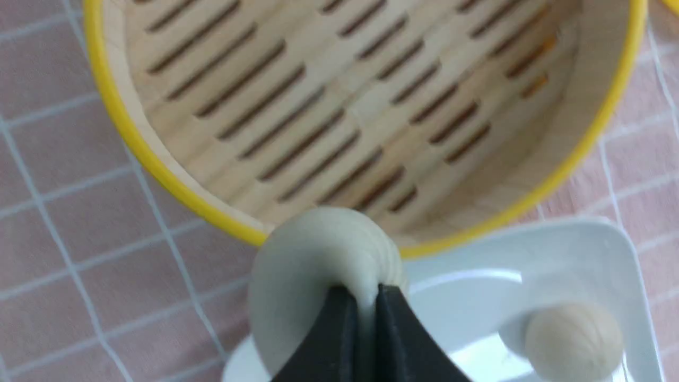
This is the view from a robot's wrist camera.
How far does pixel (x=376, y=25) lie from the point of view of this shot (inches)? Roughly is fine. 8
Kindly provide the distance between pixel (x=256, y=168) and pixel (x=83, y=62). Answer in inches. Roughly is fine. 4
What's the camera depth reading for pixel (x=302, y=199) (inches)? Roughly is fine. 9
